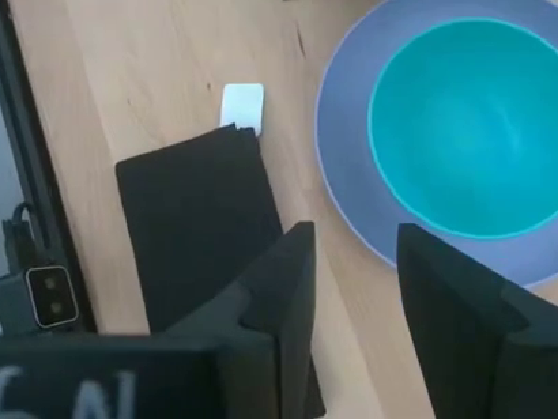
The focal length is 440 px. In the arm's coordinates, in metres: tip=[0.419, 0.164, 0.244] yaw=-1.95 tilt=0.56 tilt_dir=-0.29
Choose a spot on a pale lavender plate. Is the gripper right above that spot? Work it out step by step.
Pale lavender plate: pixel (530, 257)
Spot straight below the gripper: (351, 258)
Gap right in the image ≈ 0.141 m
Gap up in the image ≈ 0.001 m
Image right, in the arm's axes = (cos(yaw), sin(yaw)) = (cos(-1.95), sin(-1.95)) = (-0.370, -0.929)
Image up, in the arm's axes = (-sin(yaw), cos(yaw)) = (0.929, -0.370)
Move = gap right × image right + gap up × image up = 0.141 × (-0.370, -0.929) + 0.001 × (0.929, -0.370) = (-0.051, -0.131) m
Goal = tip + move = (0.419, 0.164) + (-0.051, -0.131) = (0.368, 0.033) m
Distance to move = √((-0.051)² + (-0.131)²) = 0.141 m
Lined up (within 0.02 m)? 0.141 ≥ 0.02, so no
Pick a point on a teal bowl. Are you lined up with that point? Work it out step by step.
Teal bowl: pixel (481, 117)
Spot straight below the gripper: (351, 258)
Gap right in the image ≈ 0.107 m
Gap up in the image ≈ 0.114 m
Image right, in the arm's axes = (cos(yaw), sin(yaw)) = (cos(-1.95), sin(-1.95)) = (-0.370, -0.929)
Image up, in the arm's axes = (-sin(yaw), cos(yaw)) = (0.929, -0.370)
Move = gap right × image right + gap up × image up = 0.107 × (-0.370, -0.929) + 0.114 × (0.929, -0.370) = (0.066, -0.142) m
Goal = tip + move = (0.419, 0.164) + (0.066, -0.142) = (0.485, 0.022) m
Distance to move = √(0.066² + (-0.142)²) = 0.157 m
Lined up (within 0.02 m)? 0.157 ≥ 0.02, so no
